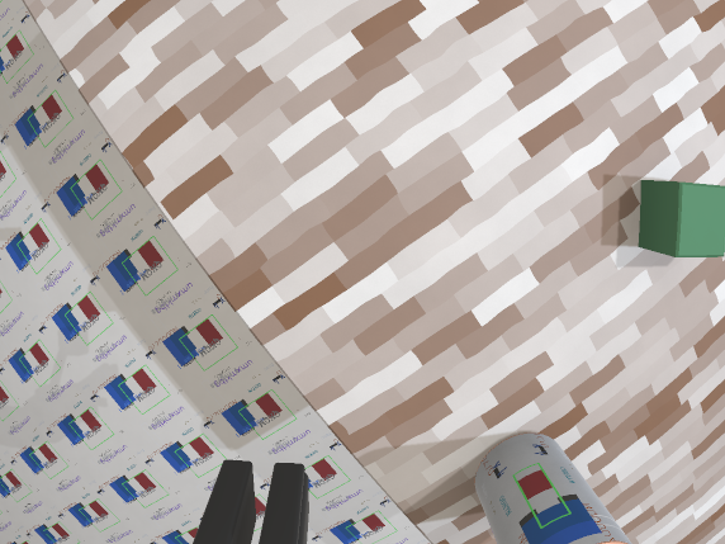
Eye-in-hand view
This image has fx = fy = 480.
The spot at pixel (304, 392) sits 28.8 cm from the camera.
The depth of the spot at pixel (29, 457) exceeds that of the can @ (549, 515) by 99.5 cm.
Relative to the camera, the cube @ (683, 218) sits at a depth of 23.4 cm.
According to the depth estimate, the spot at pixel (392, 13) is 24.8 cm from the camera.
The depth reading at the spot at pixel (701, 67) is 25.8 cm.
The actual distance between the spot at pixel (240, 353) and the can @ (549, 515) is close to 103.7 cm.
